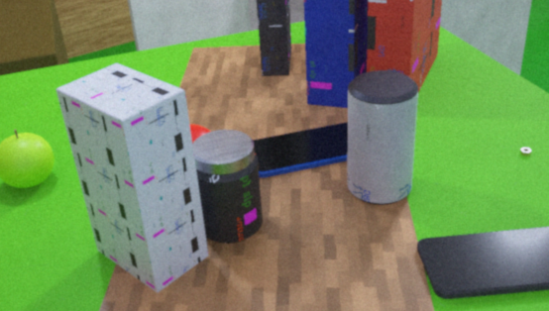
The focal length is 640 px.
Give me the range from the camera to the surface at (456, 264). A rough figure will do. -> Roughly 22 inches.
Give me the range from the camera to the phone seen at (301, 150). A rough figure will do. -> Roughly 29 inches.
Give me the range from the camera to the jar seen at (228, 185). A rough figure will do. -> Roughly 22 inches.
Give me the range from the camera to the box seen at (273, 4). A rough figure will do. -> Roughly 34 inches.
